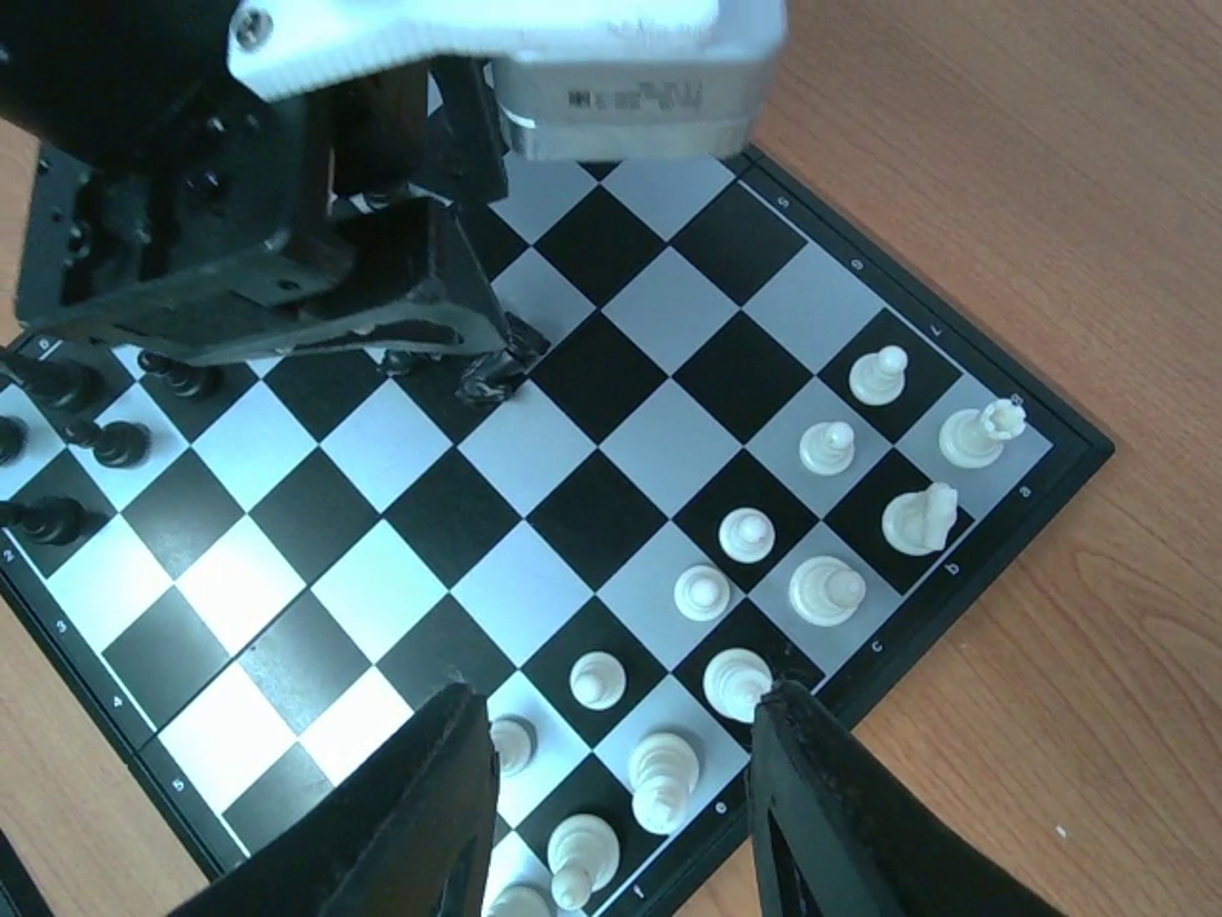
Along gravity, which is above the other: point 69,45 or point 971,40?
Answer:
point 69,45
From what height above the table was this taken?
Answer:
24.2 centimetres
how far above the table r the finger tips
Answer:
14.2 centimetres
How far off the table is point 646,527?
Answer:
1.6 centimetres
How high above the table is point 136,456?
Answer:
1.8 centimetres
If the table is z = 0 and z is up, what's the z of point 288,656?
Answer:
1.6 centimetres
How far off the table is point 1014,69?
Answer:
0.0 centimetres
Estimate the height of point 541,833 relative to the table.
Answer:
1.6 centimetres
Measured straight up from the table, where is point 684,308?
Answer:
1.6 centimetres
